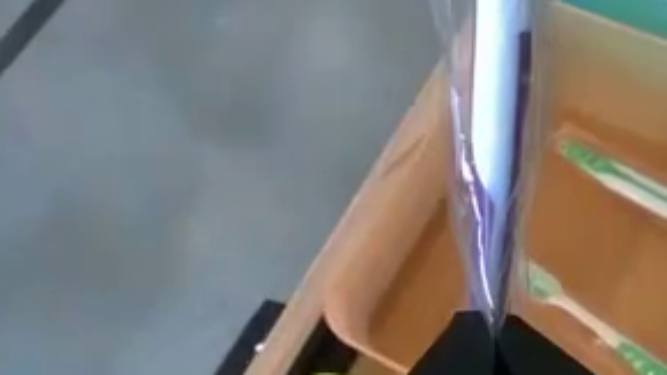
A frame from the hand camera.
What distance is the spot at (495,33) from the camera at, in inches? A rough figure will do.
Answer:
4 inches
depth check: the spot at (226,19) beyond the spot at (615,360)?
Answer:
Yes
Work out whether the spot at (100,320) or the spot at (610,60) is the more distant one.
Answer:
The spot at (100,320)
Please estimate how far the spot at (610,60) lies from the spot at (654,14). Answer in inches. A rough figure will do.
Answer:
1 inch
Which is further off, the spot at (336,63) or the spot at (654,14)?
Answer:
The spot at (336,63)
